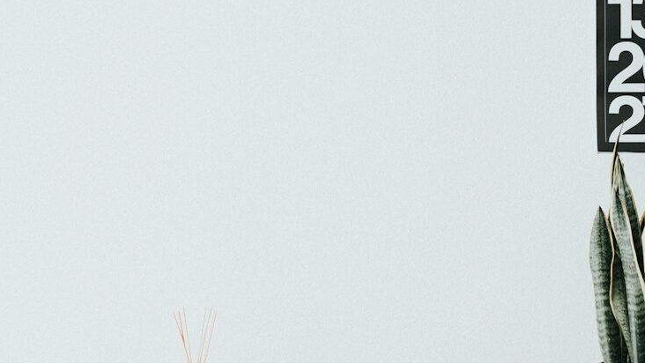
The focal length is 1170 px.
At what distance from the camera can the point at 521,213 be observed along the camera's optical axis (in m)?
2.32

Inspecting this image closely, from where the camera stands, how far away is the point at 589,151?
90.4 inches

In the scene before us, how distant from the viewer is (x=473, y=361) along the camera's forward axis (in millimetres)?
2344

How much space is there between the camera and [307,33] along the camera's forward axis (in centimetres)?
236

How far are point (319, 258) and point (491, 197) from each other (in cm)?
37

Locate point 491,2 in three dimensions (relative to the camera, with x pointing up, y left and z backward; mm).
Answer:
(355, -335, -2312)

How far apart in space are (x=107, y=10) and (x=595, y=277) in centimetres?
111

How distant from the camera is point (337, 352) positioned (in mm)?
2376

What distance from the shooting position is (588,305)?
2307 mm

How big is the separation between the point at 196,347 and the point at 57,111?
555mm

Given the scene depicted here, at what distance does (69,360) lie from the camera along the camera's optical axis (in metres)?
2.44

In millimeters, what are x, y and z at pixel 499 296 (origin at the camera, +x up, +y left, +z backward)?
(-232, -357, -2332)

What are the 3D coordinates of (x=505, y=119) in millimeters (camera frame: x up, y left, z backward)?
(124, -365, -2313)

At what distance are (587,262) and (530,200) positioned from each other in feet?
0.56

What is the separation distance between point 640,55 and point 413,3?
46cm

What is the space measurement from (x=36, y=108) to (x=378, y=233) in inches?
29.0

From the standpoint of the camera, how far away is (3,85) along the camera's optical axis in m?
2.44

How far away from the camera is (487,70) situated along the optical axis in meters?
2.32
